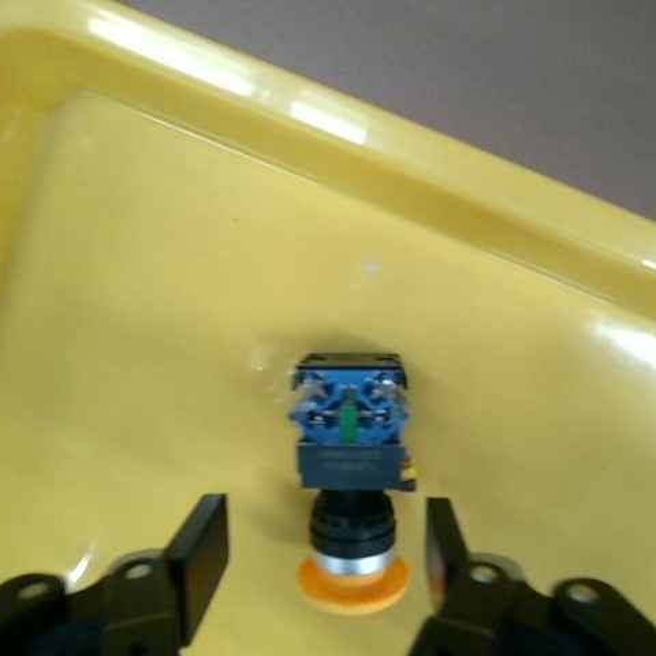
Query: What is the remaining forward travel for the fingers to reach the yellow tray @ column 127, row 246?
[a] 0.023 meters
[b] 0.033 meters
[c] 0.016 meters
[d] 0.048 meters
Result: [b]
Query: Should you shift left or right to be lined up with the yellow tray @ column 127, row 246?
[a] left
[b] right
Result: [a]
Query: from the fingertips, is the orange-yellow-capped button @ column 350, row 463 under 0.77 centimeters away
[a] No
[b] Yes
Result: [a]
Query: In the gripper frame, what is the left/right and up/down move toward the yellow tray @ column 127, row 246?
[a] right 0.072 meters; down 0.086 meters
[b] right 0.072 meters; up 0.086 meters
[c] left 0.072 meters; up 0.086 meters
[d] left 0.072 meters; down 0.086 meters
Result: [c]
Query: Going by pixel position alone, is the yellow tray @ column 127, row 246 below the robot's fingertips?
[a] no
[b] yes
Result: [a]
